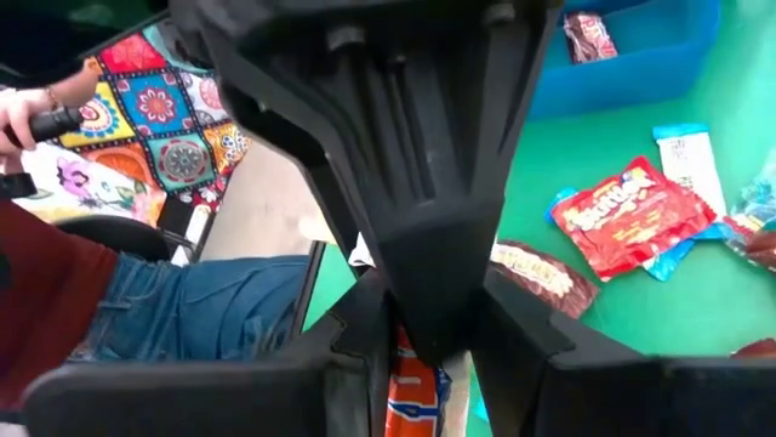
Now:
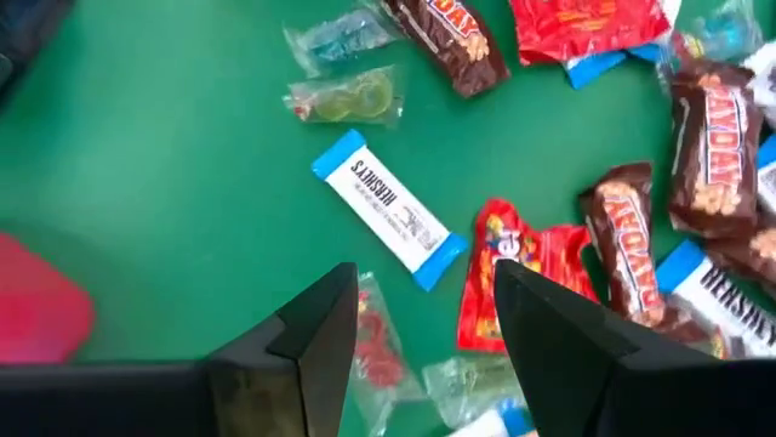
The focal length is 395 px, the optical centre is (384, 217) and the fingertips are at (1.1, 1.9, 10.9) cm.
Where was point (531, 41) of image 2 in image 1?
[602, 263]
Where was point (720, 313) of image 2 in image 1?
out of view
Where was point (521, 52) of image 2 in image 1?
[599, 273]
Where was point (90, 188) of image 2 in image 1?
out of view
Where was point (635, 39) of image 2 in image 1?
[692, 230]
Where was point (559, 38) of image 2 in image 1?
[623, 253]
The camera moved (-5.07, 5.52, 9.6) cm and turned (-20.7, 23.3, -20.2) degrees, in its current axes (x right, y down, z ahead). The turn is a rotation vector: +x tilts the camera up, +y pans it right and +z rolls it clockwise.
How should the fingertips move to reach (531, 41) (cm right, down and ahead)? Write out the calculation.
Same point in image 1: (602, 263)
Lens distortion: small
Without the rotation = (602, 263) rotated by (20.7, -23.3, 20.2) degrees = (423, 161)
Disparity in y = 161 - 41 = 120 px
Pixels from centre = 161 - 217 = -56 px
Depth = (focal length · move down - pixels from centre · move ahead) / disparity = (395 · 5.52 - (-56) · 9.6) / 120 = (2180.4 - (-537.6)) / 120 = 2718 / 120 = 22.6 cm
Right of the camera = (x - centre x) · depth / focal length = (531 - 384) · 22.6 / 395 = 8.4 cm
Down from the camera = (y - centre y) · depth / focal length = (41 - 217) · 22.6 / 395 = -10.1 cm
From the fingertips = (right, down, depth) - fingertips = (8.4, -10.1, 22.6) - (1.1, 1.9, 10.9) = (7.3, -12.0, 11.7) cm
Would the fingertips close on that exact spot? no
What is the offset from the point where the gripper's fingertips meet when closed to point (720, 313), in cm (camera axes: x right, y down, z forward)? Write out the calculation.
Same point in image 1: out of view, so can't triangulate
Estimated depth ≈ 19.4 cm
Right of the camera ≈ 16.7 cm
Down from the camera ≈ 4.8 cm
From the fingertips = (right, down, depth) - fingertips = (16.7, 4.8, 19.4) - (1.1, 1.9, 10.9) = (15.6, 2.9, 8.5) cm
Would the fingertips close on that exact spot? no
